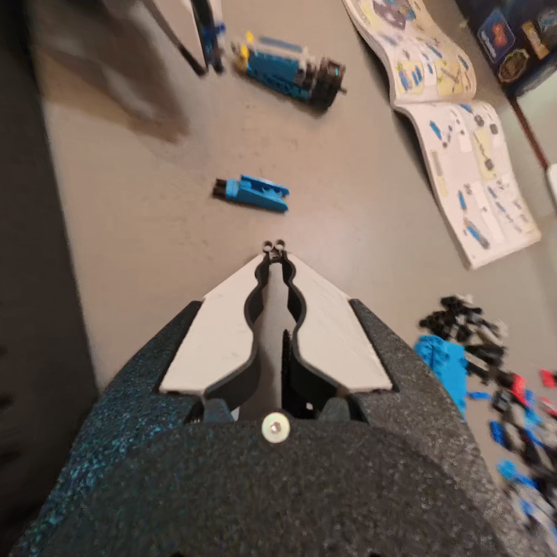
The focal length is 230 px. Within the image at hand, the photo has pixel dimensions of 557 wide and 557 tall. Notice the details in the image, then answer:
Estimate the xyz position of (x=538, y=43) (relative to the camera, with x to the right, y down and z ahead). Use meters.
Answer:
(0.301, -0.271, 0.270)

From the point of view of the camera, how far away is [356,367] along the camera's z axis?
6.9cm

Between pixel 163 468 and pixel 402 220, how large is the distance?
0.23m

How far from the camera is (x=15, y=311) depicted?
0.11 meters

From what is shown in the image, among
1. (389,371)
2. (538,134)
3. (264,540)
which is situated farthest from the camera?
(538,134)

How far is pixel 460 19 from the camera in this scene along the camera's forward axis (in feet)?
1.05

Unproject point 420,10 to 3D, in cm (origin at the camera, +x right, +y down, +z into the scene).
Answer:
(17.8, -33.6, 29.3)

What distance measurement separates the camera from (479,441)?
7.30 inches

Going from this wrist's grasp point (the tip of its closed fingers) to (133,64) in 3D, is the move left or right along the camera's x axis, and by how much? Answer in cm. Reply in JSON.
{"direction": "left", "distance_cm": 10.6}

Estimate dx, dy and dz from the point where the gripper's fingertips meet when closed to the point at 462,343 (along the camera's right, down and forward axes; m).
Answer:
(0.158, 0.070, 0.048)

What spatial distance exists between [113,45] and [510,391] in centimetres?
41.6

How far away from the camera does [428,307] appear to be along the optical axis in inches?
7.87

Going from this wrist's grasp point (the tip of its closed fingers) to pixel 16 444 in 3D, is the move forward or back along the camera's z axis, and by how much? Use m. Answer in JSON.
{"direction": "back", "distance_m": 0.055}

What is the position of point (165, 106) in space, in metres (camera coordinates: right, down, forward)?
(-0.083, -0.127, 0.172)

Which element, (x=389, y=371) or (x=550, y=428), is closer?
(x=389, y=371)

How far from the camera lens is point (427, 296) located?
202 millimetres

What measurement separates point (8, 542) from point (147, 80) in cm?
26.2

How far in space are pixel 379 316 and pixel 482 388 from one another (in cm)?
11.2

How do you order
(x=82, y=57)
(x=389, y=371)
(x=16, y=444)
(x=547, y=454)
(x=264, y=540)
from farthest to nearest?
(x=547, y=454) > (x=82, y=57) > (x=16, y=444) > (x=389, y=371) > (x=264, y=540)

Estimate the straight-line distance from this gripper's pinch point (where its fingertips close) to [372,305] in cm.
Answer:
9.0

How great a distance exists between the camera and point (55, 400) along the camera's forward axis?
0.11 meters

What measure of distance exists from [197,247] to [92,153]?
0.290 feet

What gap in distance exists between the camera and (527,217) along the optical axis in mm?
262

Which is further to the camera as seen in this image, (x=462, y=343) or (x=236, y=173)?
(x=462, y=343)

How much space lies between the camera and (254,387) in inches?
2.99

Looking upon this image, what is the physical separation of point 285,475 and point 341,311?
5.5cm

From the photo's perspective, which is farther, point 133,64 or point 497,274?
point 497,274
